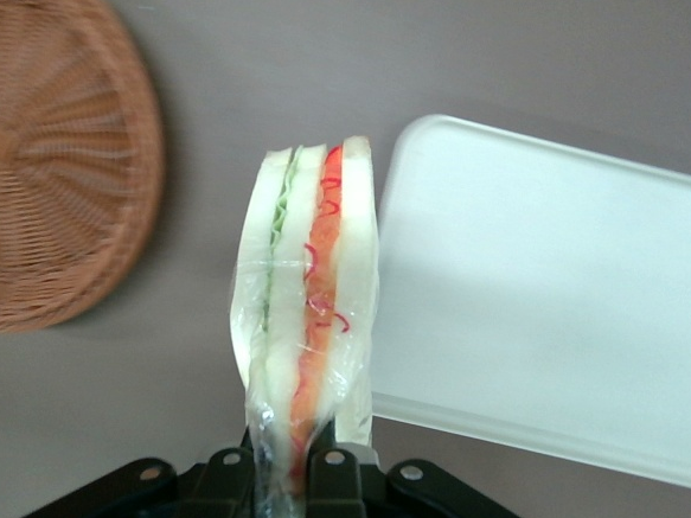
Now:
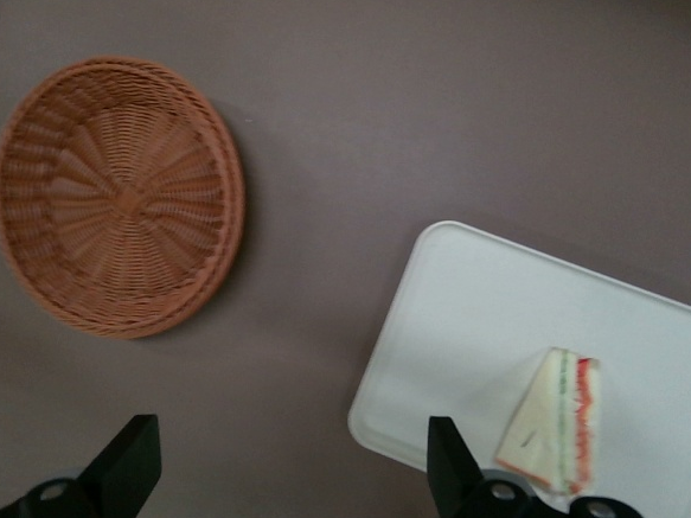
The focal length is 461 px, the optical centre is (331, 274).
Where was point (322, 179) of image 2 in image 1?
[262, 80]
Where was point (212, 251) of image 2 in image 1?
[128, 198]
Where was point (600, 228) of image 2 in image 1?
[625, 102]
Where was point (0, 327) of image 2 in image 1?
out of view
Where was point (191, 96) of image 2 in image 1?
out of view
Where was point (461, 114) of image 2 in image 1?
out of view
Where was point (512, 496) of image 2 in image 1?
on the gripper
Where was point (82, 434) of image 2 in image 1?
[9, 452]
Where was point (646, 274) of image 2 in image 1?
[683, 154]
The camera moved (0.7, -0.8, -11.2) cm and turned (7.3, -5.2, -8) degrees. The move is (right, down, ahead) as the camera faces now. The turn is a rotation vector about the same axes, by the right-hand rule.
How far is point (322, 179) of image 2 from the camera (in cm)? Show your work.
Same point in image 1: (262, 80)
Lens distortion: small
With the camera's turn undone = (262, 80) rotated by (-7.3, 5.2, 8) degrees = (329, 142)
Shift in y = 142 - 179 = -37 px
Pixels from centre = 142 - 274 = -132 px
Depth = (focal length * move down - pixels from centre * move ahead) / shift = (461 * (-0.8) - (-132) * (-11.2)) / (-37) = (-368.8 - 1478.4) / (-37) = -1847.2 / (-37) = 49.9 cm
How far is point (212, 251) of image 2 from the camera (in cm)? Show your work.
Same point in image 1: (128, 198)
Lens distortion: small
With the camera's turn undone = (128, 198) rotated by (-7.3, 5.2, 8) degrees = (187, 236)
Shift in x = 187 - 212 = -25 px
Pixels from centre = 187 - 331 = -144 px
Depth = (focal length * move right - pixels from centre * move ahead) / shift = (461 * 0.7 - (-144) * (-11.2)) / (-25) = (322.7 - 1612.8) / (-25) = -1290.1 / (-25) = 51.6 cm
